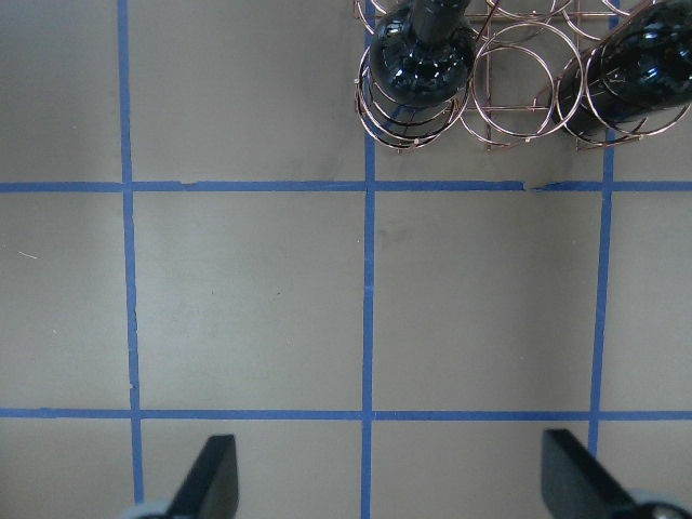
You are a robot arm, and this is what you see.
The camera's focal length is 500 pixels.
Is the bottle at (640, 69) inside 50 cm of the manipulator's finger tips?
yes
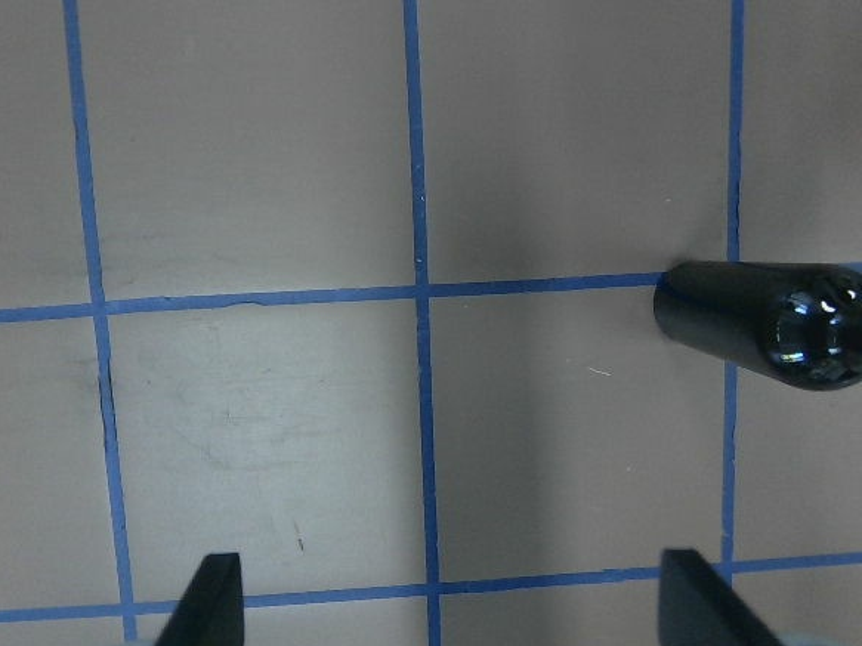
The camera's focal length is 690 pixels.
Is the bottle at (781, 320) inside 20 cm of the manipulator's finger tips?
no
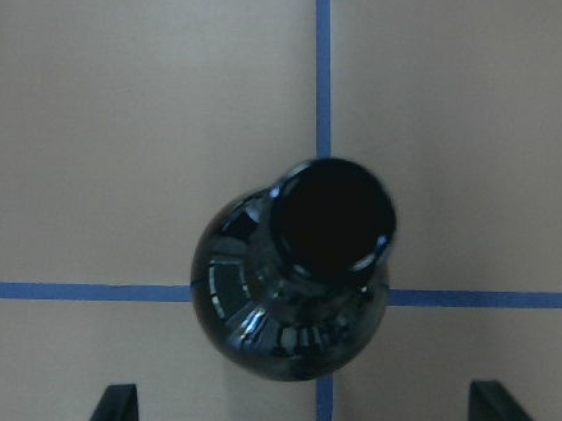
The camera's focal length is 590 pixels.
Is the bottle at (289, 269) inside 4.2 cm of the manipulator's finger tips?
no
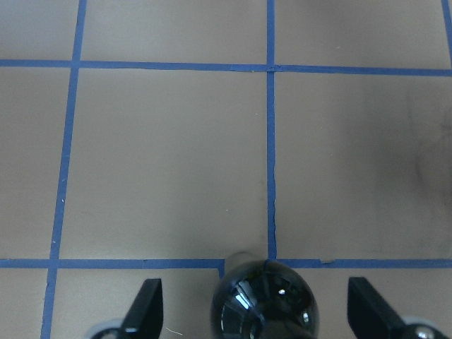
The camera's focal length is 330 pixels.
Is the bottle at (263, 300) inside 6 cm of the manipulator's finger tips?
yes
